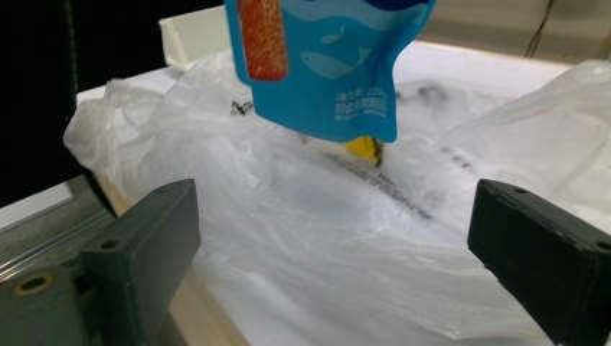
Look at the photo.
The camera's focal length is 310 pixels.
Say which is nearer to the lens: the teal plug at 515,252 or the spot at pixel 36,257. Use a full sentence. No teal plug in view, so I can't say.
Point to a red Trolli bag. I don't see any red Trolli bag in this image.
